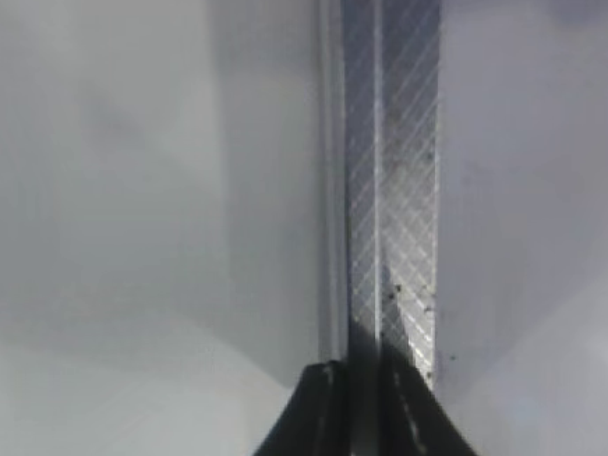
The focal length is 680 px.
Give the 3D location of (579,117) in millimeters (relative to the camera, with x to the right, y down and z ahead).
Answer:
(49, -20, 119)

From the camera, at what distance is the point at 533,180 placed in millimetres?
122

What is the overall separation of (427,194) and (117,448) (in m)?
0.074

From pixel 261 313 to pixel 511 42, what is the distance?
2.55 inches

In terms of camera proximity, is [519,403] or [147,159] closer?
[147,159]

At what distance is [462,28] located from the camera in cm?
10.9

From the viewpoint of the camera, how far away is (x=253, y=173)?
12.0 cm

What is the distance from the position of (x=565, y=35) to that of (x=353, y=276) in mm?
54

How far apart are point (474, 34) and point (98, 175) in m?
0.066

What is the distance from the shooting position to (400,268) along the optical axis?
110 millimetres

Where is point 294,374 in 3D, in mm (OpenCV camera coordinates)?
(-2, 28, 132)

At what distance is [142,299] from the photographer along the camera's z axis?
124 millimetres

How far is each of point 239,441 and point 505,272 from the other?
6.1 cm

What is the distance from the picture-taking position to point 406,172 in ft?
0.349

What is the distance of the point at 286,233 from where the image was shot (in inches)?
4.92

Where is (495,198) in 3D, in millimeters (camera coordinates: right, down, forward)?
(34, -5, 121)

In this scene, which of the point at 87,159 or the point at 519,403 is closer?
the point at 87,159

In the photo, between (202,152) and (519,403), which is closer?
(202,152)

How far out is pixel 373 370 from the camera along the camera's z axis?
113mm

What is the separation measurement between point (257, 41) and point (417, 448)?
0.223 ft

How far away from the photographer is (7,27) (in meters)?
0.107
